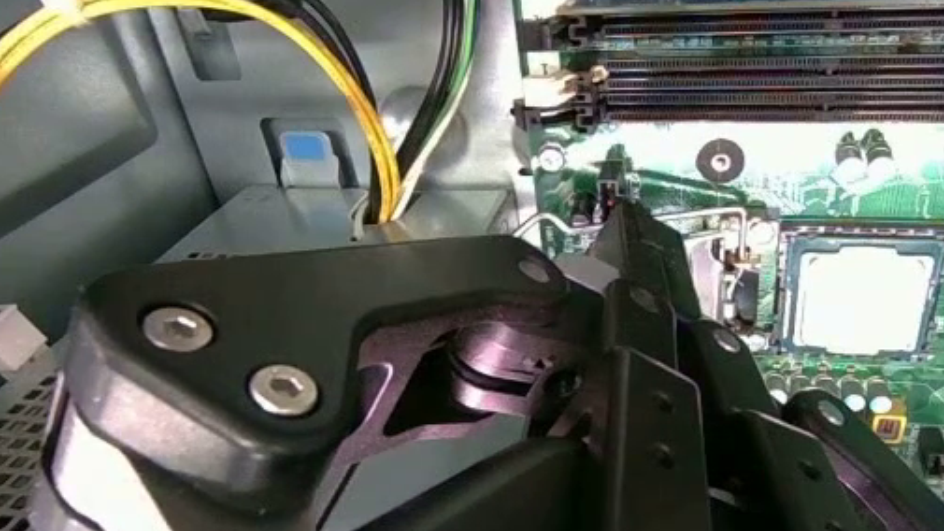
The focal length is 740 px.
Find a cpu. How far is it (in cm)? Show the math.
Position in the image: (860, 296)
Edges: (784, 294), (937, 297)
Apparent size = √((937 - 784)² + (297 - 294)²) = 153 px
Actual size ≈ 3.9 cm
Distance = focal length × actual size / apparent size = 740 × 3.9 / 153 = 18.9 cm
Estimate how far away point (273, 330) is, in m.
0.079
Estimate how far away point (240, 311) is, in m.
0.079
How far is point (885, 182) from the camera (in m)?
0.183
